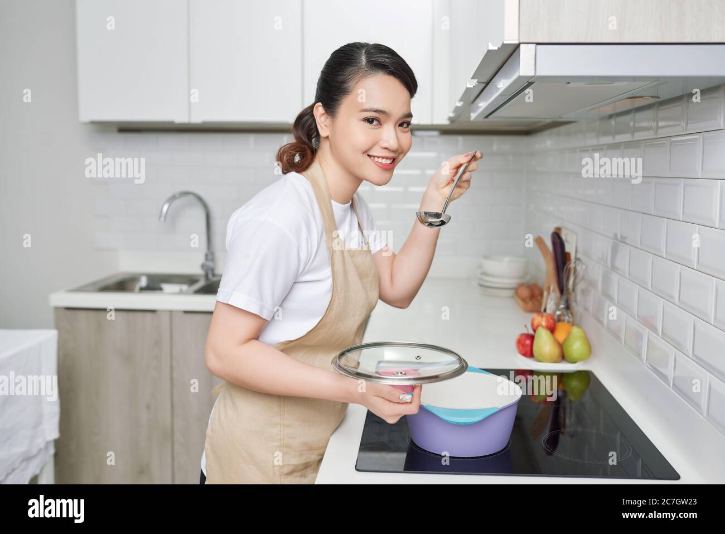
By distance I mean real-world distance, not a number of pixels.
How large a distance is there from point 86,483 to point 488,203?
6.88 ft

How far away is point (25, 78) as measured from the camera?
2.93 metres

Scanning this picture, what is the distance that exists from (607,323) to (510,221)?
4.73 ft

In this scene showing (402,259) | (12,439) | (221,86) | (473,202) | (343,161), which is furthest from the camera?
(473,202)

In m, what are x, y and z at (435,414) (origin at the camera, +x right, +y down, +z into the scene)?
(0.13, 0.27, 1.19)

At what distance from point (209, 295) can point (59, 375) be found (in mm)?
694

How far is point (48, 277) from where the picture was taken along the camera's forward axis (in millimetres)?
2965

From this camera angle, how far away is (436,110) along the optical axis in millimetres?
2615

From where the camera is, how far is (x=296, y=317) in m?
1.27

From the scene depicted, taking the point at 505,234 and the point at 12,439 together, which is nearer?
the point at 12,439

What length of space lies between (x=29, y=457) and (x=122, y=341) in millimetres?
610

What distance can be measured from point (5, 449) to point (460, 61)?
172cm

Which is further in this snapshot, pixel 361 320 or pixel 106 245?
pixel 106 245

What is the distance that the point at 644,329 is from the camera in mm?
1451

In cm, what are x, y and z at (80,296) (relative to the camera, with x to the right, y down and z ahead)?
(-107, 11, 251)

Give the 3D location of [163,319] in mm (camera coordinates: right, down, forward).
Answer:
(-759, 200, 2510)

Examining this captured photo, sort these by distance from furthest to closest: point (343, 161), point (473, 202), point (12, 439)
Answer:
point (473, 202) → point (12, 439) → point (343, 161)

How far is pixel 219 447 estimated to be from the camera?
53.6 inches

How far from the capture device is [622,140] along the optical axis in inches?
63.6

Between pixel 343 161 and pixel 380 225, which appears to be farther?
pixel 380 225

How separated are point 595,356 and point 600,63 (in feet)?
3.46

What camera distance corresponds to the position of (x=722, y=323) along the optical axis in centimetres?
107

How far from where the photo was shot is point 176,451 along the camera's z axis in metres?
2.55
